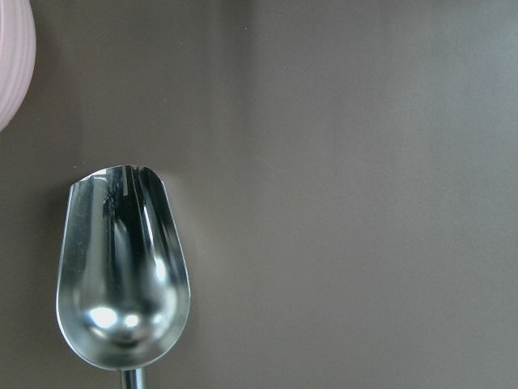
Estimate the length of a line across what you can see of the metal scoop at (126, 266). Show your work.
Actual span ≈ 14.8 cm
Edge pixels: (116, 369), (136, 167)
Span in pixels = √((136 − 116)² + (369 − 167)²) = 203 px
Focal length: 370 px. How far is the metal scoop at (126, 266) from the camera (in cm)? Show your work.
Depth = focal length × actual span ÷ span in pixels = 370 × 14.8 ÷ 203 = 27.0 cm
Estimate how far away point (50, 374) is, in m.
0.315
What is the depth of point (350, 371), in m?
0.323
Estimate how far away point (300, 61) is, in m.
0.290
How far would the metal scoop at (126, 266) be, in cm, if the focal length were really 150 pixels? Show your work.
Depth = focal length × actual span ÷ span in pixels = 150 × 14.8 ÷ 203 = 10.9 cm
